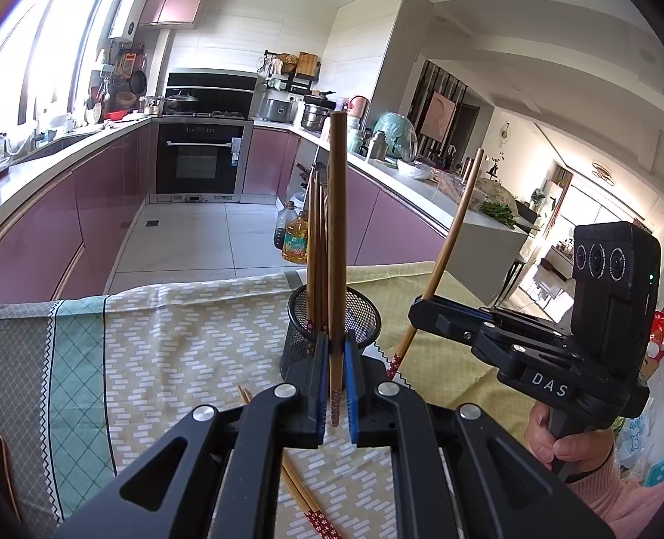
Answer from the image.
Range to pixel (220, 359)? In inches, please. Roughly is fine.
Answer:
10 inches
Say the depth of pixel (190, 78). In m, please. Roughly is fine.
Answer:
1.69 metres
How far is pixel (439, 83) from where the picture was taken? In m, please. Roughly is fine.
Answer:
2.78 metres
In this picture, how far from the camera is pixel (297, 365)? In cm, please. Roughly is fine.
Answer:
10 centimetres
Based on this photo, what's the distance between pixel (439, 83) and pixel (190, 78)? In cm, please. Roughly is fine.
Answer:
311 centimetres
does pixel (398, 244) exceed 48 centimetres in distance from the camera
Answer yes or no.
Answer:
Yes
